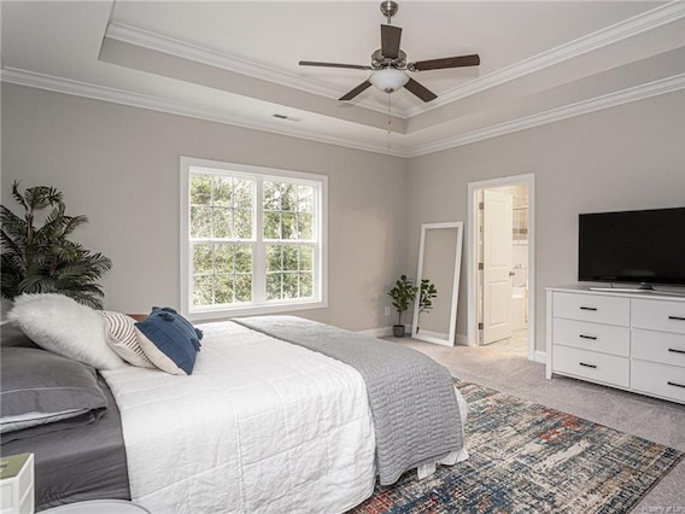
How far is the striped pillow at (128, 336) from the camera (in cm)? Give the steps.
Endpoints: (103, 311), (155, 368)
Real span ≈ 37.0 cm
Span in pixels = √((155 - 103)² + (368 - 311)²) = 77 px
Focal length ≈ 420 px
Depth = focal length · real span / span in pixels = 420 · 37.0 / 77 = 201.8 cm
